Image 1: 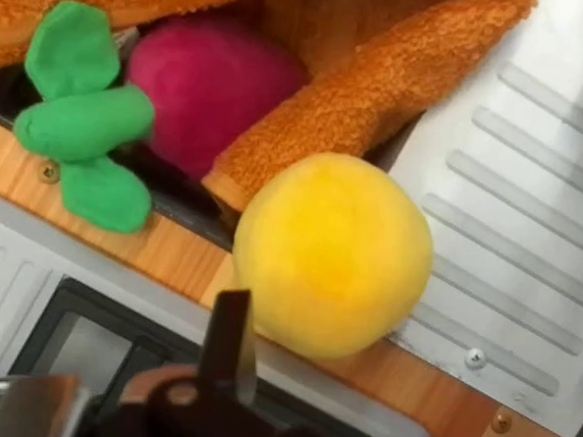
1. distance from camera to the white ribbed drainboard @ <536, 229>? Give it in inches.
About 10.6 inches from the camera.
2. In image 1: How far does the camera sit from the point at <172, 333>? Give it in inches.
Estimated at 10.0 inches.
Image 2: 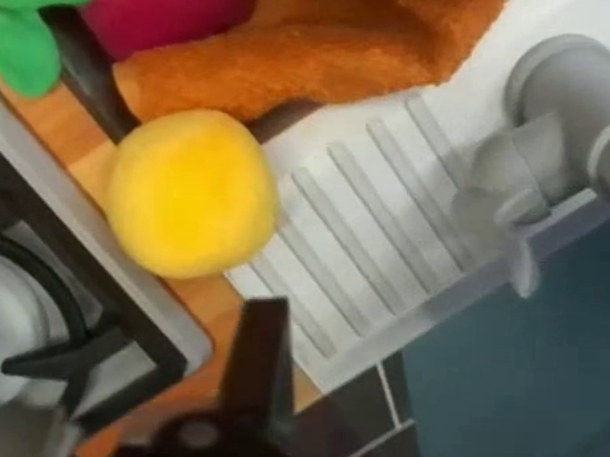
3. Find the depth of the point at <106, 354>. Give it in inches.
That's 15.3 inches.
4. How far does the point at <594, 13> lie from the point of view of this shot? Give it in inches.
14.4 inches from the camera.
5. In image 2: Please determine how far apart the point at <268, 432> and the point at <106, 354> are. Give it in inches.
approx 11.1 inches
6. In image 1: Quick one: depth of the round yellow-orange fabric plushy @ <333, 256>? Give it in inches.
Approximately 8.3 inches.
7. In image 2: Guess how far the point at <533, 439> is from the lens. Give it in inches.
Looks like 10.9 inches.
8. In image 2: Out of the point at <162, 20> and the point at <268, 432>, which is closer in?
The point at <268, 432> is closer.
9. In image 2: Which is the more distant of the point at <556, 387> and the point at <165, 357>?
The point at <165, 357> is the more distant one.
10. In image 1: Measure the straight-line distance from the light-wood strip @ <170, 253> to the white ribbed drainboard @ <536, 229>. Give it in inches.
Straight line: 5.2 inches.
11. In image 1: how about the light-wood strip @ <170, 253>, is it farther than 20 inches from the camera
Nope.
